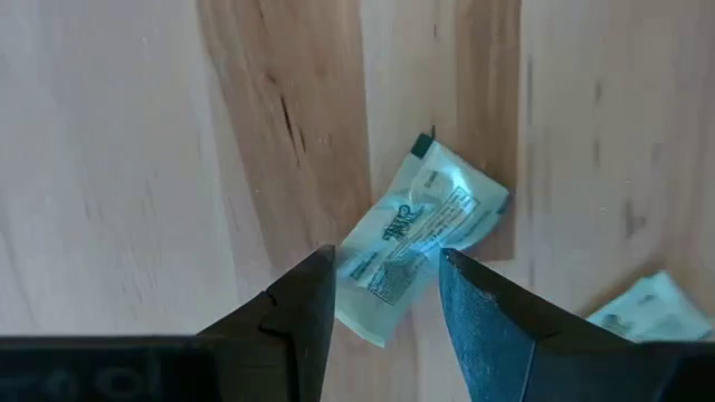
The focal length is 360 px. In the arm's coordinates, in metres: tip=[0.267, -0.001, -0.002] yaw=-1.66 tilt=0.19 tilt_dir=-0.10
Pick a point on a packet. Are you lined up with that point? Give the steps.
Packet: pixel (438, 211)
Where the gripper would land: (393, 267)
Offset right in the picture: about 0.013 m
Offset up in the picture: about 0.017 m
Picture right, in the arm's axes = (cos(yaw), sin(yaw)) = (cos(-1.66), sin(-1.66)) = (-0.089, -0.996)
Picture up, in the arm's axes = (-sin(yaw), cos(yaw)) = (0.996, -0.089)
Move = offset right * picture right + offset up * picture up = 0.013 * (-0.089, -0.996) + 0.017 * (0.996, -0.089) = (0.016, -0.014) m
Target = tip + move = (0.267, -0.001) + (0.016, -0.014) = (0.283, -0.015) m
Length of the move = sqrt(0.016^2 + (-0.014)^2) = 0.021 m
Lined up (within 0.02 m)? 0.021 >= 0.02, so no
